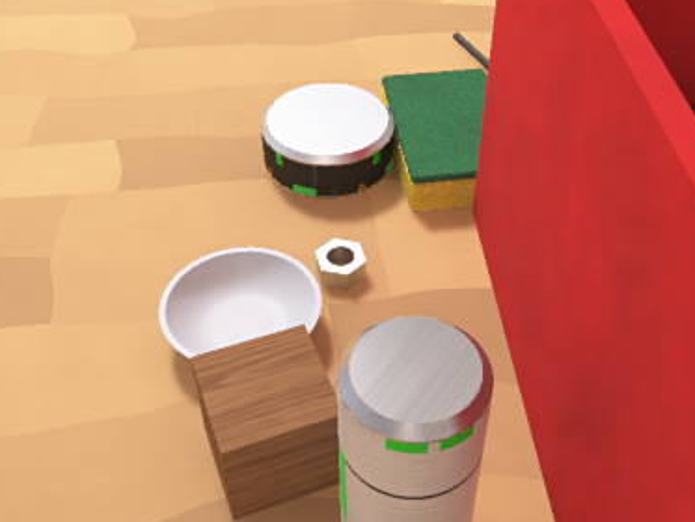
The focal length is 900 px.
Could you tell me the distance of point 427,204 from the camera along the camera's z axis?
0.55 meters

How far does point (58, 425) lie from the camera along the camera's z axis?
451 millimetres

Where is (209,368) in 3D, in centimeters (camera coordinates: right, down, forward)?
(-6.1, 4.7, 40.7)

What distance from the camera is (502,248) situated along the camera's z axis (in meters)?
0.48

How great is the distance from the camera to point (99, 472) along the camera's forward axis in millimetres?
433

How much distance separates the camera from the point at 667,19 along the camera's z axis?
1.497ft

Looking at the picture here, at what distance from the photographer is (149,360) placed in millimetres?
479

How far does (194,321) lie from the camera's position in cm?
49.0

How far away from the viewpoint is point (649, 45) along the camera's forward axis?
287mm

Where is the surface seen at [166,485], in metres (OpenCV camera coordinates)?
(-0.083, 0.103, 0.427)

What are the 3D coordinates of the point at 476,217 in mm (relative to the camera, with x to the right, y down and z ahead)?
(79, -27, 547)

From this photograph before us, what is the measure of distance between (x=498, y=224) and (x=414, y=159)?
0.286 feet

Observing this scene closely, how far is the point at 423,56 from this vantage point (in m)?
0.69

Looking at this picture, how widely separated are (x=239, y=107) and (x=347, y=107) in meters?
0.10
